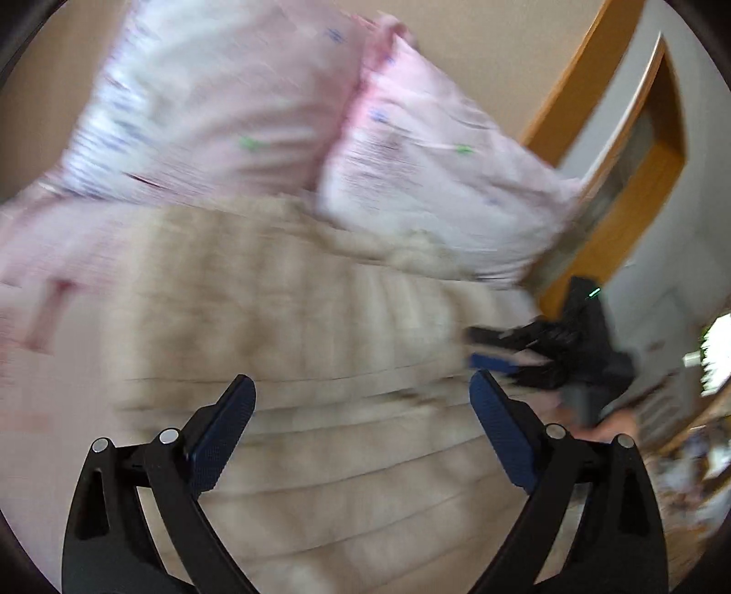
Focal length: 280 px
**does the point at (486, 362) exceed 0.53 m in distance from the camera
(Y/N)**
N

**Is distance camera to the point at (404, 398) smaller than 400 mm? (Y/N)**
Y

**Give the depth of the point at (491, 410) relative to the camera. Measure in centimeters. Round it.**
approximately 9 cm

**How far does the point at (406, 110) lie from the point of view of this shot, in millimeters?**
approximately 343 mm

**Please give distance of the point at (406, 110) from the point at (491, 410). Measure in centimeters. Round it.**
approximately 41 cm

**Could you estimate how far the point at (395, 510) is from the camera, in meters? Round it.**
approximately 0.16 m

